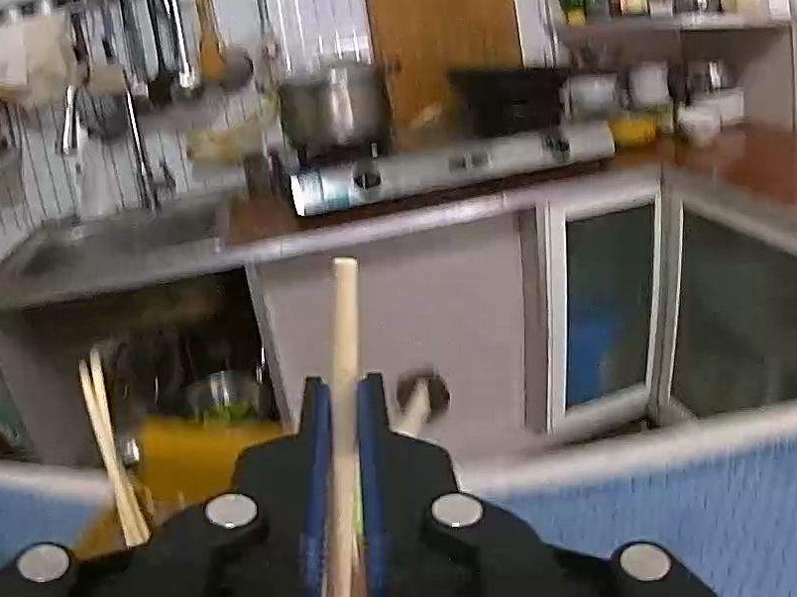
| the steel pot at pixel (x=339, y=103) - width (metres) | 0.226 |
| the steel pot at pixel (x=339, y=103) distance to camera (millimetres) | 1236 |
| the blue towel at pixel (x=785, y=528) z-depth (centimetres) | 31.3 |
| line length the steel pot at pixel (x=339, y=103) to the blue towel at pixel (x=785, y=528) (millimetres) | 1088 |
